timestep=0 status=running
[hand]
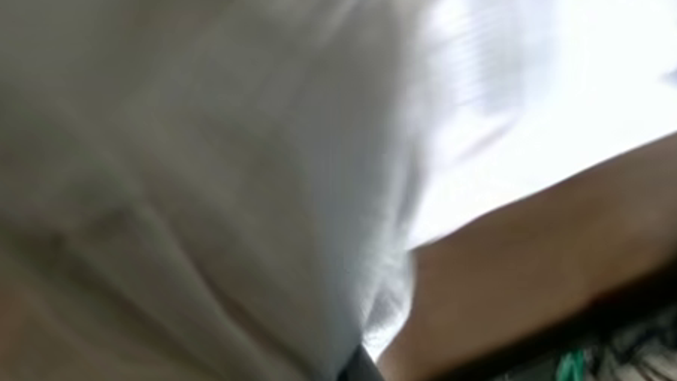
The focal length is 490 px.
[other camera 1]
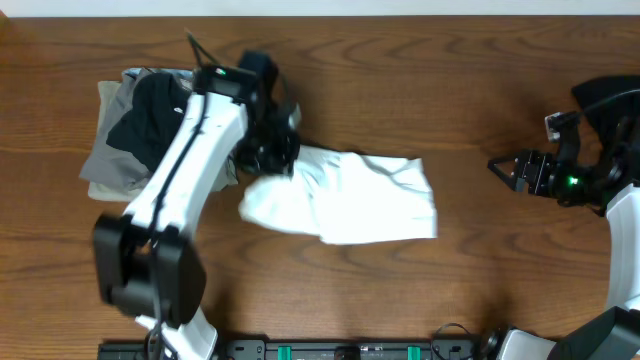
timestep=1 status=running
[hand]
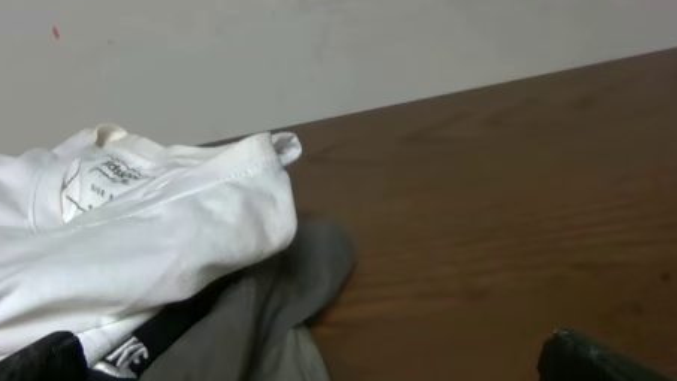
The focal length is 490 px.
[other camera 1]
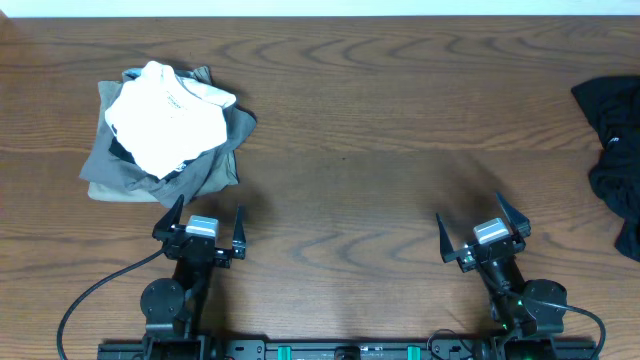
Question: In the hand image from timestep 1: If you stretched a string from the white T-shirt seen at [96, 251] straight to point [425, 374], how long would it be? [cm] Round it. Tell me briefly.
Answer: Close to 19 cm.

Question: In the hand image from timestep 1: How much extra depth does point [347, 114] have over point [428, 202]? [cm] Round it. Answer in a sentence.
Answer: Point [347, 114] sits 19 cm further back.

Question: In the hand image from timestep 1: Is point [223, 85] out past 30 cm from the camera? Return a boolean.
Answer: true

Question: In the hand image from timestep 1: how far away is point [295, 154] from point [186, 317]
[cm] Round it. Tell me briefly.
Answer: Estimated: 13 cm.

